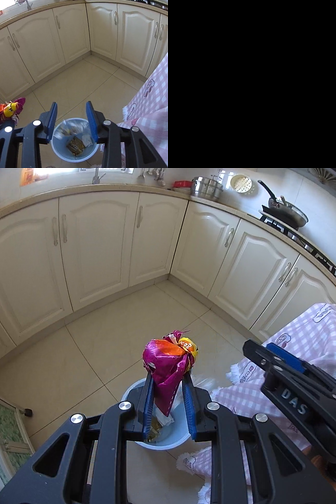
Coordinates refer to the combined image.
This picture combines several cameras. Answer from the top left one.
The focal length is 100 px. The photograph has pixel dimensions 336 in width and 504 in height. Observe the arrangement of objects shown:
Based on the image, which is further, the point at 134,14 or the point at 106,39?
the point at 106,39

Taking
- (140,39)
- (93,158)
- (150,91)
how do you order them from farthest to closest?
(140,39)
(93,158)
(150,91)

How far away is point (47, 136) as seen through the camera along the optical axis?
67mm

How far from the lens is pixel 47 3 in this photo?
0.970 metres

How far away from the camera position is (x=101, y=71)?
112.0cm

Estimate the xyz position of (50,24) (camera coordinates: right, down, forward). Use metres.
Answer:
(-0.289, -0.546, 0.721)

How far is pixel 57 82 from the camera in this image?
1047 mm

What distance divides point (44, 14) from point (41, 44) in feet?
0.967

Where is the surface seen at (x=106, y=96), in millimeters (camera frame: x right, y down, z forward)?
(212, 116, 886)

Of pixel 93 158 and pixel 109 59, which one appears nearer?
pixel 93 158

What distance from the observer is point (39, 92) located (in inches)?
38.03

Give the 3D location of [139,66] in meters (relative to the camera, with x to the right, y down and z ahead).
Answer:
(0.597, -0.173, 0.888)

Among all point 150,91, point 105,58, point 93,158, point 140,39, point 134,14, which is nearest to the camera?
point 150,91

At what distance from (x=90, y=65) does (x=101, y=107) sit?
592 mm

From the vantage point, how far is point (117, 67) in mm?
1141

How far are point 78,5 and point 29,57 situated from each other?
75.6 centimetres

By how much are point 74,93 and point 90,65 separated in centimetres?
45.3

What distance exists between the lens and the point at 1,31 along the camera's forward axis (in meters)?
0.443

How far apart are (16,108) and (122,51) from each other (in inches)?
41.77

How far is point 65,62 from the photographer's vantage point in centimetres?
111.5

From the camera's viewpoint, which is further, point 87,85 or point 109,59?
point 109,59

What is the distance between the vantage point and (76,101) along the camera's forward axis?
87.4 cm
